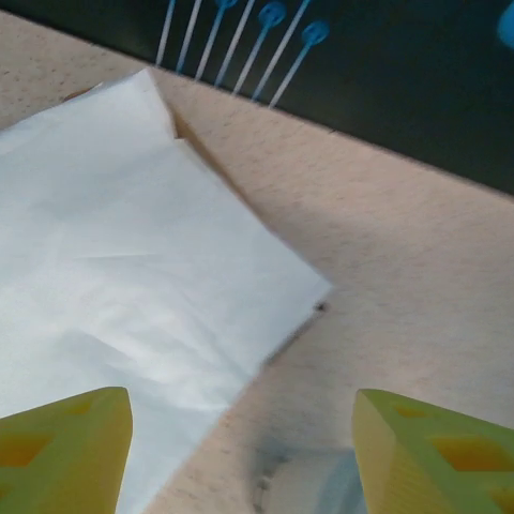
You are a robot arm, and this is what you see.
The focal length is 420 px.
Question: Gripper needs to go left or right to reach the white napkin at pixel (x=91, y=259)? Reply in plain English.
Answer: From the hand's current position, the white napkin is to the left.

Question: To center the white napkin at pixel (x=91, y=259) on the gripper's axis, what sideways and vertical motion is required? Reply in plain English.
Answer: In the gripper frame, pointing the fingers straight at the white napkin at pixel (x=91, y=259) calls for a shift of 89 millimeters to the left and 41 millimeters down.

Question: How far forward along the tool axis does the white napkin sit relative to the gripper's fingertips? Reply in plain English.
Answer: Along the tool axis, the white napkin sits beyond the tool tip by 150 millimeters.

